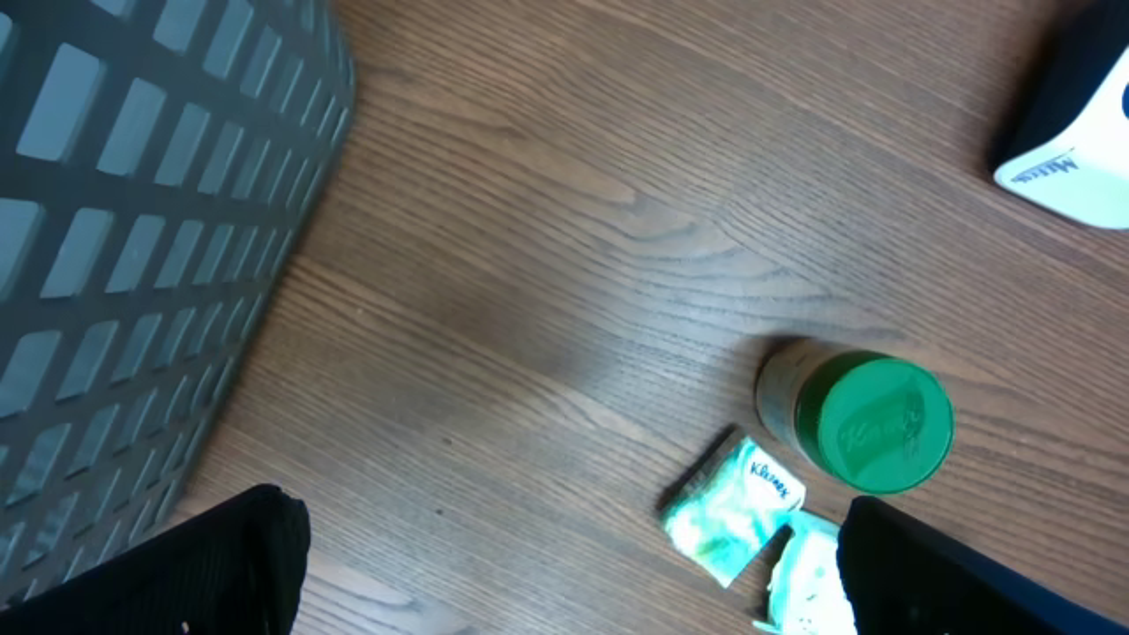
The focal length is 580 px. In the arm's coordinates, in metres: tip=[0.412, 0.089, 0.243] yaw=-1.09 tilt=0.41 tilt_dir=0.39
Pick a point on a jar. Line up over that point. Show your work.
Jar: pixel (852, 404)
Going straight down, the gripper lands at: (547, 354)
Error right in the image ≈ 0.140 m
Error up in the image ≈ -0.013 m
Image right, in the arm's axes = (cos(yaw), sin(yaw)) = (cos(-1.09), sin(-1.09)) = (0.462, -0.887)
Image up, in the arm's axes = (-sin(yaw), cos(yaw)) = (0.887, 0.462)
Move = error right × image right + error up × image up = 0.140 × (0.462, -0.887) + (-0.013) × (0.887, 0.462) = (0.053, -0.130) m
Goal = tip + move = (0.412, 0.089) + (0.053, -0.130) = (0.465, -0.041) m
Distance to move = √(0.053² + (-0.130)²) = 0.140 m
Lined up already (within 0.02 m)? 0.140 ≥ 0.02, so no
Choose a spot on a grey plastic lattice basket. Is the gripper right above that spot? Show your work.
Grey plastic lattice basket: pixel (179, 97)
Going straight down, the gripper lands at: (547, 354)
Error right in the image ≈ -0.108 m
Error up in the image ≈ 0.092 m
Image right, in the arm's axes = (cos(yaw), sin(yaw)) = (cos(-1.09), sin(-1.09)) = (0.462, -0.887)
Image up, in the arm's axes = (-sin(yaw), cos(yaw)) = (0.887, 0.462)
Move = error right × image right + error up × image up = -0.108 × (0.462, -0.887) + 0.092 × (0.887, 0.462) = (0.032, 0.138) m
Goal = tip + move = (0.412, 0.089) + (0.032, 0.138) = (0.444, 0.227) m
Distance to move = √(0.032² + 0.138²) = 0.142 m
Lined up (within 0.02 m)? 0.142 ≥ 0.02, so no
